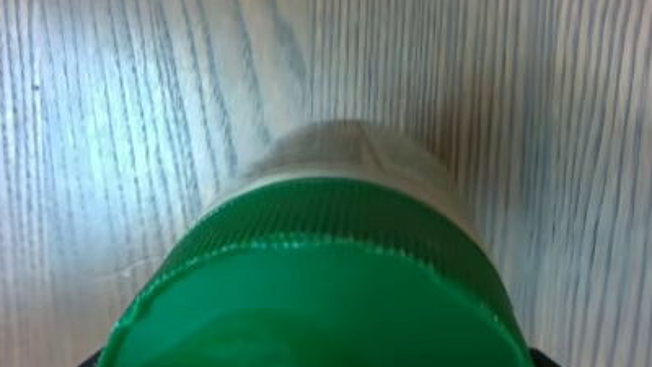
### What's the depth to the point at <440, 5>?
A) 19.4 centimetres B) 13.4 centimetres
A

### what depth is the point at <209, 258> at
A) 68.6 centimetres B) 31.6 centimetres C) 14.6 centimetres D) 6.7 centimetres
D

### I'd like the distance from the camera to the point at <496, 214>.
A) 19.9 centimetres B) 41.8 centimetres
A

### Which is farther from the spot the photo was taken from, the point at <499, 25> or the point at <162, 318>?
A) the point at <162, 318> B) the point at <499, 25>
B

